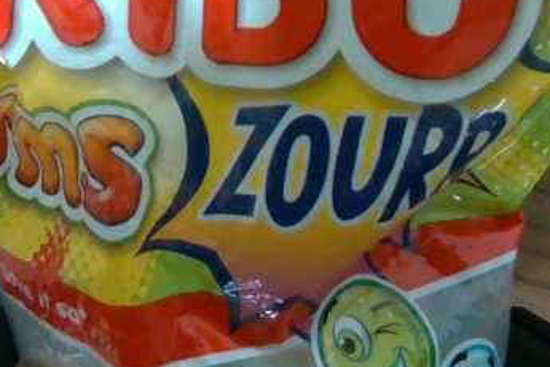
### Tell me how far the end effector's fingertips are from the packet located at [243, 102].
2.0 in.

